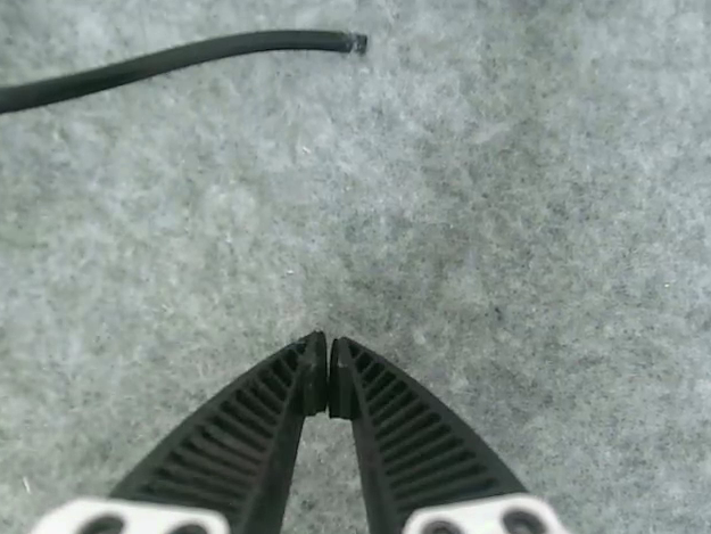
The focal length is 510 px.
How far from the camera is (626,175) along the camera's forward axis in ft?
0.488

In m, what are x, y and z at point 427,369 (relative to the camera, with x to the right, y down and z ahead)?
(0.020, 0.029, 0.144)

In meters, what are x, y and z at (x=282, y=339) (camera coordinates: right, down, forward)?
(-0.020, 0.020, 0.139)

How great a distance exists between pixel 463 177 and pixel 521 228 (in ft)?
0.074

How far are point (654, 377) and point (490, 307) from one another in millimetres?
56

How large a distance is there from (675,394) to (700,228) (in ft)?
0.167

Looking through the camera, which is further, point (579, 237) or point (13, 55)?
point (579, 237)

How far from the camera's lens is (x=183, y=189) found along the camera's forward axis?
134 millimetres

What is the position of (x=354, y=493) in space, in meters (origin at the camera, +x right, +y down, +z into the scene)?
(0.000, 0.062, 0.142)

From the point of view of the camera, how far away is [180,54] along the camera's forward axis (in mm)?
133

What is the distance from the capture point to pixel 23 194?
0.130m

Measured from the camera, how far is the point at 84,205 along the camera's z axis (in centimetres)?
13.2

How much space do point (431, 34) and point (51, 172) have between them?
105 millimetres

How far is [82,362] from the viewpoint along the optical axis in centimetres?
13.3

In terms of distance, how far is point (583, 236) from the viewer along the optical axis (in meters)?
0.148

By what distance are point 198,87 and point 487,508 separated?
11.7cm

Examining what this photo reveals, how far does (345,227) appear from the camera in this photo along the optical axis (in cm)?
13.9

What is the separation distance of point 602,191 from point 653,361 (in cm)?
5.3

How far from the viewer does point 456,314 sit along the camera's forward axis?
0.473 feet
